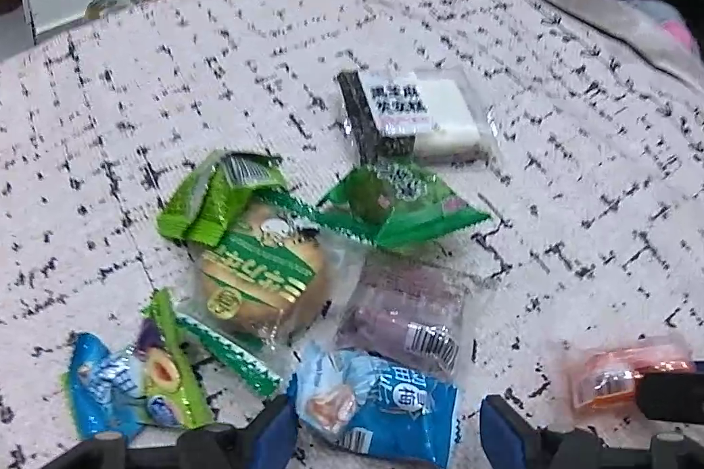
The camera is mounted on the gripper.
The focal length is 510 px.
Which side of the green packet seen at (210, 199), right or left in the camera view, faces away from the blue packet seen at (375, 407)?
left
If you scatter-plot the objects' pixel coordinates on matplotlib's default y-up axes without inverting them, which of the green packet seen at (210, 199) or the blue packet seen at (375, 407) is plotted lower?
the green packet
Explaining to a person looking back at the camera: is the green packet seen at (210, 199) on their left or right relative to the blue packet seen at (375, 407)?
right
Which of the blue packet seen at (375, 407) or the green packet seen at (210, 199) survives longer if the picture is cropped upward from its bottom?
the green packet
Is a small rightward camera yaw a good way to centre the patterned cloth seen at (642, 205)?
yes
